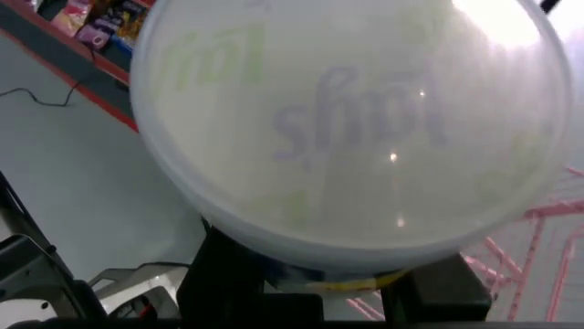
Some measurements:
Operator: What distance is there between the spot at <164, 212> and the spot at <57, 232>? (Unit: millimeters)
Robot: 454 mm
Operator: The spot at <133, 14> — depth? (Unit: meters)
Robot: 0.918 m
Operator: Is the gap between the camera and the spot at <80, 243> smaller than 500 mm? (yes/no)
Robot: no
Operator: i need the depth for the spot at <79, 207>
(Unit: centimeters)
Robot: 124.7 cm
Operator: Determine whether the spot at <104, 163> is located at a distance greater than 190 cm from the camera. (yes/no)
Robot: no
